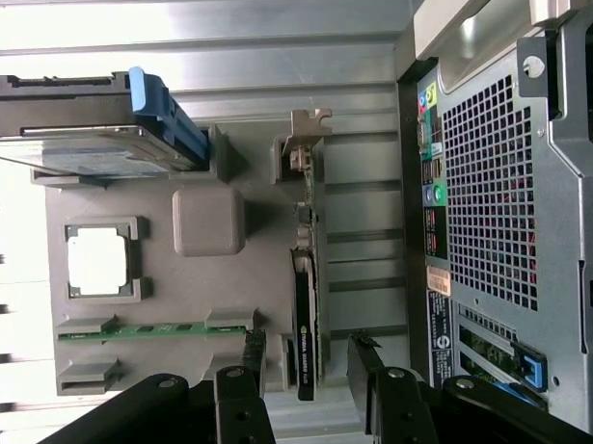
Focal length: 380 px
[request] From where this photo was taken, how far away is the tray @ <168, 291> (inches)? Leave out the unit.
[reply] 11.7
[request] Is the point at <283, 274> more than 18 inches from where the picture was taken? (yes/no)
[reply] No
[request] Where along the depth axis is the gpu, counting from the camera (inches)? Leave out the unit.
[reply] 8.8
